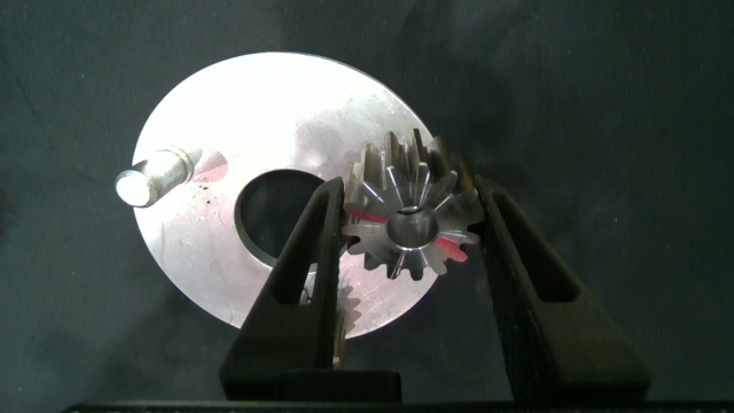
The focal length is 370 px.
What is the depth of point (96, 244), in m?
0.18
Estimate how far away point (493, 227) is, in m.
0.10
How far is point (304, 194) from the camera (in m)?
0.16
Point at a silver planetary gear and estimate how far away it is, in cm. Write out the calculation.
Position in the image: (411, 217)
Opposite edges: (345, 199), (481, 210)
Size in pixels = sqrt((481 - 345)^2 + (210 - 199)^2) = 136 px
True size: about 3.9 cm
Depth = focal length * true size / size in pixels = 370 * 3.9 / 136 = 10.6 cm
